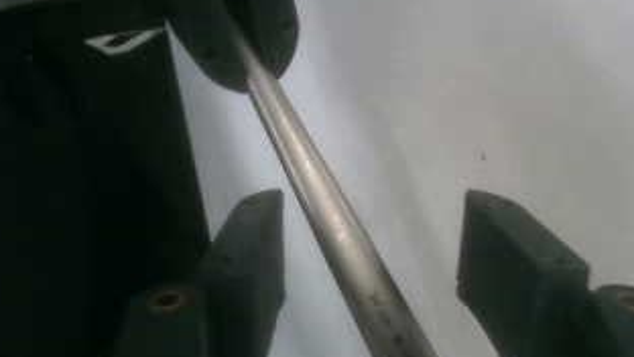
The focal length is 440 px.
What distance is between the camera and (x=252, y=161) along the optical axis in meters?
0.172

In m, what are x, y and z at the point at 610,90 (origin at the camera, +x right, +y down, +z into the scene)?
(0.119, -0.036, 0.175)

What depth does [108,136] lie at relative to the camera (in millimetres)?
210

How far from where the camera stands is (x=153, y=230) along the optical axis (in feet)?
0.579

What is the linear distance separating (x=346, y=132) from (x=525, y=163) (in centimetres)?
7.0

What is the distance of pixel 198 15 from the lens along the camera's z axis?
88 mm

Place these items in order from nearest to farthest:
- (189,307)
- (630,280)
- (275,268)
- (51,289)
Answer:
(189,307)
(275,268)
(630,280)
(51,289)

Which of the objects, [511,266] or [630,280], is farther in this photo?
[630,280]

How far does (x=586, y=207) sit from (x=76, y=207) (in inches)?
8.00

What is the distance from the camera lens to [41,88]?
8.21 inches

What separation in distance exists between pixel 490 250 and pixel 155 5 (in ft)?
0.265

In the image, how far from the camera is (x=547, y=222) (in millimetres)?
158

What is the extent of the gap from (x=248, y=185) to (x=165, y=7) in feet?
0.292

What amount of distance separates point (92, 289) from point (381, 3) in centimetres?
17.2

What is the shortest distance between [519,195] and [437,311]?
0.175ft

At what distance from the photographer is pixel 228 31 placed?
93mm

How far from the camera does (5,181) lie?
0.592ft

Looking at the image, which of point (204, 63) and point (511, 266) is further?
point (204, 63)

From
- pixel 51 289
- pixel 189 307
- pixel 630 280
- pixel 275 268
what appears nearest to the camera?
pixel 189 307

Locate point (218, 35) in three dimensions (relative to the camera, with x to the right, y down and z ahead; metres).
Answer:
(-0.020, -0.029, 0.092)

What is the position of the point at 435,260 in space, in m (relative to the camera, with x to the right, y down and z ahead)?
(0.043, 0.029, 0.156)

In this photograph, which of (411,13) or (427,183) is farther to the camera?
(411,13)

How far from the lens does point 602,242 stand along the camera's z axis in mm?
154
